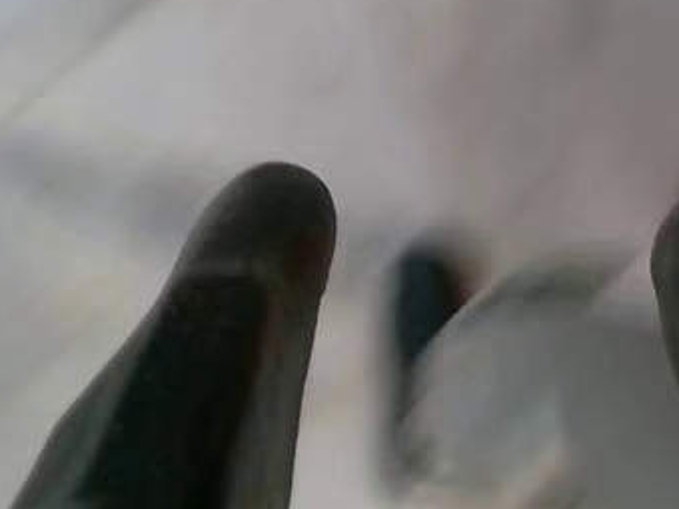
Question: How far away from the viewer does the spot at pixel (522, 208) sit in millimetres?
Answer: 638 mm

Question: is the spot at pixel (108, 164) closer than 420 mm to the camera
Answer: nope

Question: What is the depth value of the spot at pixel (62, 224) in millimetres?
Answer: 666 mm

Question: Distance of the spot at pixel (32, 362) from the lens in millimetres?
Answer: 677 mm

